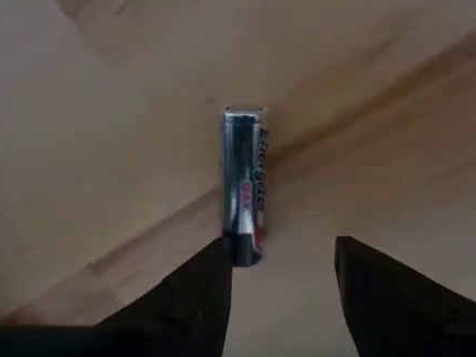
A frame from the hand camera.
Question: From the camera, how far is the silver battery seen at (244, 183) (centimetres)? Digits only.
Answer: 10.3

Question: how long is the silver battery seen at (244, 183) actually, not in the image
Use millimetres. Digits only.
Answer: 49

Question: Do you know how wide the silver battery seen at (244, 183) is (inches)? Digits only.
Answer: 0.5

